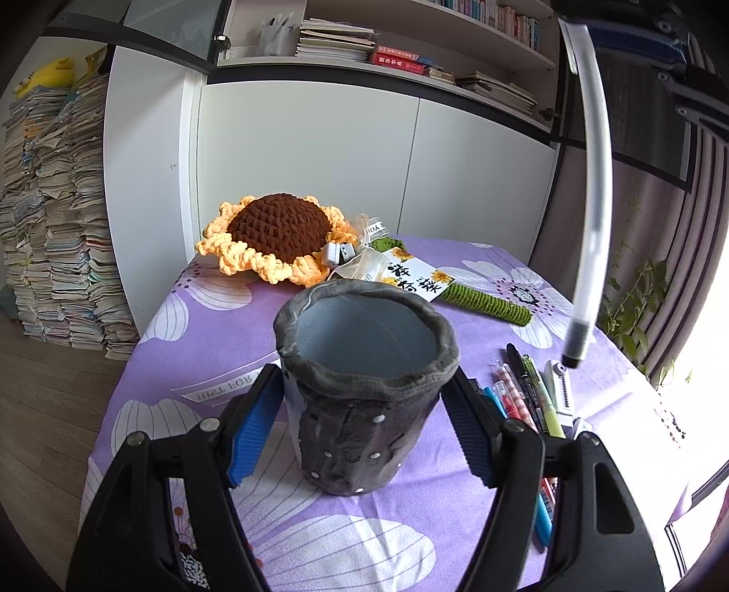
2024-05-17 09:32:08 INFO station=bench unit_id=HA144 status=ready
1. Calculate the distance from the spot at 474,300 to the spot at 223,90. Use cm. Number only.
65.5
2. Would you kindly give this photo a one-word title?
Tabletop
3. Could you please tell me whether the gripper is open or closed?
Open, around the cup
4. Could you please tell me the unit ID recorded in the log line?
The unit ID recorded in the log line is HA144.
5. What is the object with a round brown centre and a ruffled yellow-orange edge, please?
A crocheted sunflower
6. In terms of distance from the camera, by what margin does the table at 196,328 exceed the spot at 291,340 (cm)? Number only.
13.2
